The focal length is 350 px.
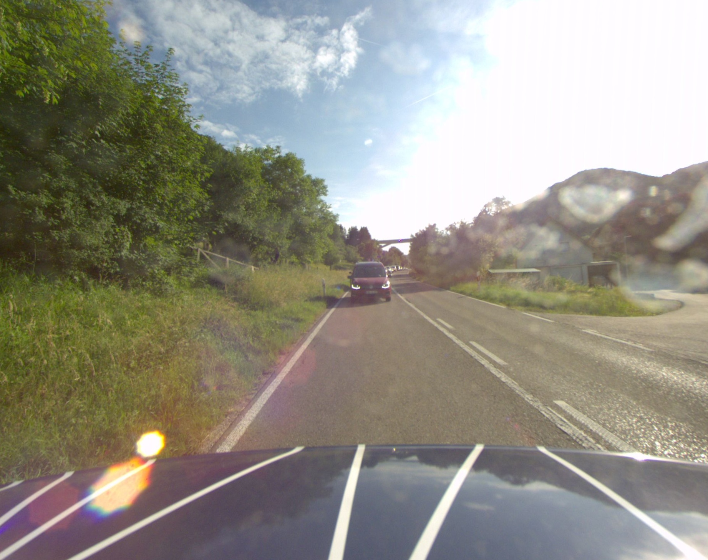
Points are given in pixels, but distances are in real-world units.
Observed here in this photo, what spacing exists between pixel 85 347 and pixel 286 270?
20.0 metres

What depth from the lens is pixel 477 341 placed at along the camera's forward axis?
7.40 metres

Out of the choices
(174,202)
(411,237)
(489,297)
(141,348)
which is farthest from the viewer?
(411,237)

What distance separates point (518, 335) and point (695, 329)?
510 centimetres

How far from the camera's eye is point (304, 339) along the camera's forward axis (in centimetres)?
837

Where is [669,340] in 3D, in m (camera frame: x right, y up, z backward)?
(6.46, -1.24, -7.04)

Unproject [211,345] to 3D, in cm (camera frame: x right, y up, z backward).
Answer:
(-281, -129, -705)

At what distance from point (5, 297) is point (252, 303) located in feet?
24.4

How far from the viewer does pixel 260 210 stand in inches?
797

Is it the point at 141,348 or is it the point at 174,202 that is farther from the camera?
the point at 174,202

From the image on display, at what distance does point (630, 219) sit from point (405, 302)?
138 ft

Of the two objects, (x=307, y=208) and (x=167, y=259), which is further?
(x=307, y=208)

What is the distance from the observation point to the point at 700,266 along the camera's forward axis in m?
38.5

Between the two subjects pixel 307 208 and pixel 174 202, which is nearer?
pixel 174 202

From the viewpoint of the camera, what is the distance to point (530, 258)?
43.2m

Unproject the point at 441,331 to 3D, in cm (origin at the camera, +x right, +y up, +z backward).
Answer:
(218, -127, -864)

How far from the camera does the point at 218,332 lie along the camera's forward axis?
26.8ft

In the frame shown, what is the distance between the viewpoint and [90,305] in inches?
289

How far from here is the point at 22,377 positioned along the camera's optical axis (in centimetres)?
444

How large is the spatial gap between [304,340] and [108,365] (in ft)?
13.2

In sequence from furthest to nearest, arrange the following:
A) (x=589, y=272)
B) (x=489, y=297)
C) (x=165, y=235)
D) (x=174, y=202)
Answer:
(x=589, y=272) → (x=489, y=297) → (x=174, y=202) → (x=165, y=235)

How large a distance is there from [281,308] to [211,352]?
6.30m

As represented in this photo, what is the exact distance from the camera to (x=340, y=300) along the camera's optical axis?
57.4 ft
